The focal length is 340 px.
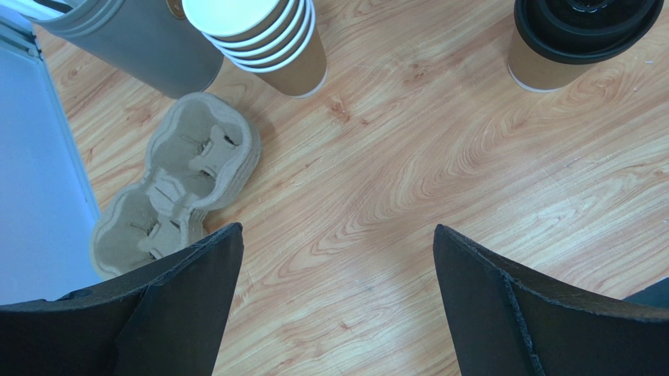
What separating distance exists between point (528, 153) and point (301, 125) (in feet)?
0.756

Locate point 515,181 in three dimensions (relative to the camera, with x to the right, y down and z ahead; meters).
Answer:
(0.165, -0.009, 0.315)

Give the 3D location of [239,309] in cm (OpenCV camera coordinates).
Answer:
(-10.8, 12.8, 36.6)

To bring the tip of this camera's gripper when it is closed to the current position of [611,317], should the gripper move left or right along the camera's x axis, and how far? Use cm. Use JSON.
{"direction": "right", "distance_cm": 4.3}

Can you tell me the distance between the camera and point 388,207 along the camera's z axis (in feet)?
1.119

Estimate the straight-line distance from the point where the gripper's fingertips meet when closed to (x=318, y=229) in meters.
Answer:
0.208

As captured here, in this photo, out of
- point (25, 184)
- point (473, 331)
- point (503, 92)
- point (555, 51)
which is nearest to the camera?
point (473, 331)

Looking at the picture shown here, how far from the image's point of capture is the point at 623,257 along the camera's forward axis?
0.287 meters

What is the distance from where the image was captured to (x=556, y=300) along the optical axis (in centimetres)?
7.0

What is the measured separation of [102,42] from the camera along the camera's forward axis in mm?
299

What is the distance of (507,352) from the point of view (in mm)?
84

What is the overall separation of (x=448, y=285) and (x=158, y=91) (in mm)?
438

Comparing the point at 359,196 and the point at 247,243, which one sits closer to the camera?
the point at 359,196

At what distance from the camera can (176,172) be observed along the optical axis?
0.354 meters

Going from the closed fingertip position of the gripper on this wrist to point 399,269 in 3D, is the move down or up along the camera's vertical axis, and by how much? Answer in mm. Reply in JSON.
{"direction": "down", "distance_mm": 57}

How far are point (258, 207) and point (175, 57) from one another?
0.180 meters

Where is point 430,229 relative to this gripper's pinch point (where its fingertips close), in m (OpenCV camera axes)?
(0.089, 0.018, 0.179)

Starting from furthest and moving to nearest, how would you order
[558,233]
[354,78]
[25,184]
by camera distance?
[25,184] > [354,78] > [558,233]

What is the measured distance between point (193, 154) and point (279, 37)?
0.181 metres

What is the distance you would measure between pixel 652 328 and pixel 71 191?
1.986 feet

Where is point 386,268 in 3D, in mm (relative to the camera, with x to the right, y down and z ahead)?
(46, 76, 334)

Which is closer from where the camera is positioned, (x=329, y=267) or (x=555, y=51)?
(x=555, y=51)

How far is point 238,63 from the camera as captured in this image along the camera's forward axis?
0.914 feet

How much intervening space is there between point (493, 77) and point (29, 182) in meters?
0.568

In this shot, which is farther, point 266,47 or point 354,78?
point 354,78

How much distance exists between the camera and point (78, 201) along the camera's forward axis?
18.87 inches

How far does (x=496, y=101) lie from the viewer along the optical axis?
1.078 ft
